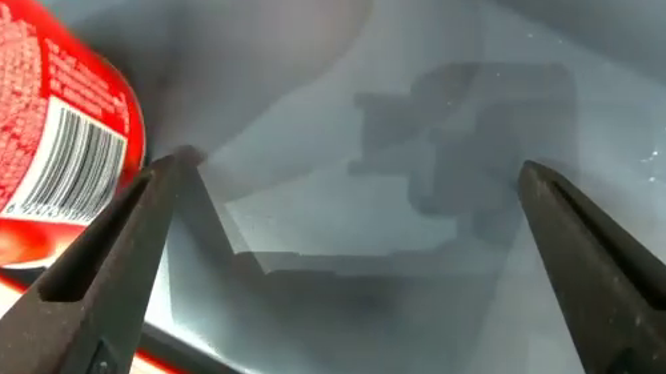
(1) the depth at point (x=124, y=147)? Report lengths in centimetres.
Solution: 11.7 centimetres
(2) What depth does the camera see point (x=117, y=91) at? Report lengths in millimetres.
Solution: 116 millimetres
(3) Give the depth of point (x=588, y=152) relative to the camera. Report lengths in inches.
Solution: 5.1 inches
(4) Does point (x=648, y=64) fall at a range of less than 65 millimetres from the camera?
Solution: No
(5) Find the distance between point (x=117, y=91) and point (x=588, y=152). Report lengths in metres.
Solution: 0.133 metres
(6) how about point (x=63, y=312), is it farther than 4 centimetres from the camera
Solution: Yes
